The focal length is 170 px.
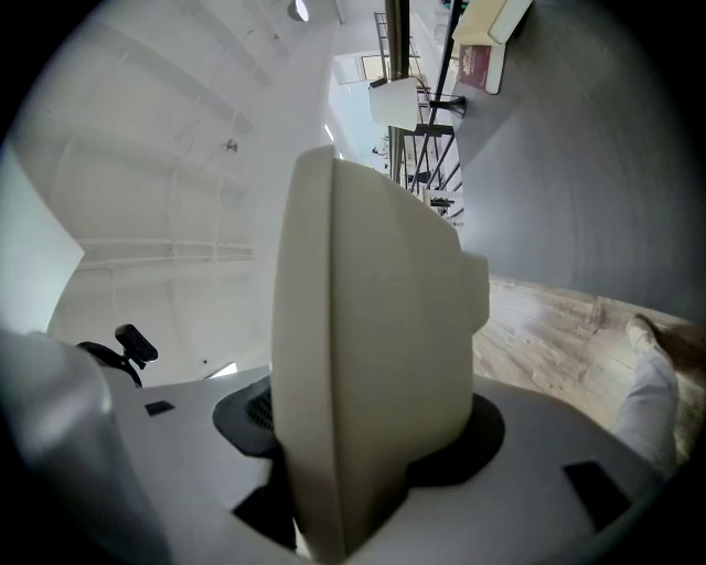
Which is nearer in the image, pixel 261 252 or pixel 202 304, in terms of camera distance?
pixel 202 304

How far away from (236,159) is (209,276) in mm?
2237

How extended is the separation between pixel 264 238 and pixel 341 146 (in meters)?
4.905

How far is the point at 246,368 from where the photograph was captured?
98.59 inches

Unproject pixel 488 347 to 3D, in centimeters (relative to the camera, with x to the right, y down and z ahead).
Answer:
(141.6, 67.9, 142.3)

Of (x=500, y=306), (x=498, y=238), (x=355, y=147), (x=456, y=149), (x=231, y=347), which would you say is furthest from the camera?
(x=355, y=147)

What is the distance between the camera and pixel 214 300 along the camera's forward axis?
2.044 metres

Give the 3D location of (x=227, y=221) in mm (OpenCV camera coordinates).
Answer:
(-2170, -1060, 2345)

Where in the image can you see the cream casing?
(364, 363)

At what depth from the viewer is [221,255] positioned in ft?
6.925

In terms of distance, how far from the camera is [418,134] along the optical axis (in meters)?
2.123

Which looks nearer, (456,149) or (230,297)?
(456,149)

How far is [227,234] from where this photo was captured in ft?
7.739

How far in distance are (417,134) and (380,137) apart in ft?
12.049

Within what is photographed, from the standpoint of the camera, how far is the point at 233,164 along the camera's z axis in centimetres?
223.3

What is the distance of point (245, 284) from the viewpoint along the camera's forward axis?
265.9cm

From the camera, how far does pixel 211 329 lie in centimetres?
196.1

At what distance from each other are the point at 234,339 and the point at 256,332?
1.749 feet
